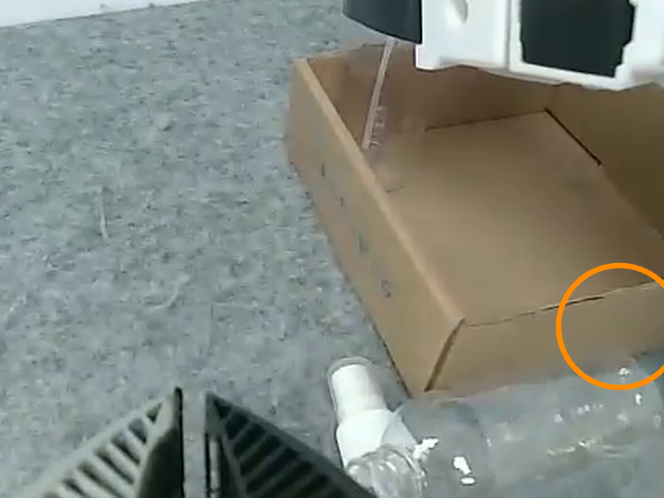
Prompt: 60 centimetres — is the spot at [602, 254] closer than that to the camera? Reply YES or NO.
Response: YES

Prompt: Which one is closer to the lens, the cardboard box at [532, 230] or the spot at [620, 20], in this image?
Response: the spot at [620, 20]

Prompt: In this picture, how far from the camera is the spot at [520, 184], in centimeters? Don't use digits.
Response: thirty-nine centimetres

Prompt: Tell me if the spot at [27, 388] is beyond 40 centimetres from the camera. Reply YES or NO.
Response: NO

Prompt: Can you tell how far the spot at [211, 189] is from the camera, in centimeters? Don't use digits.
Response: thirty-four centimetres

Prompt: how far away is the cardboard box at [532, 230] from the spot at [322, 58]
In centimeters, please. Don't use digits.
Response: thirteen centimetres

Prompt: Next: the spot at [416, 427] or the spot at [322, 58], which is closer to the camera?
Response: the spot at [416, 427]

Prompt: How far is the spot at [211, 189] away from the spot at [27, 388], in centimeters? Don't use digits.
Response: thirteen centimetres

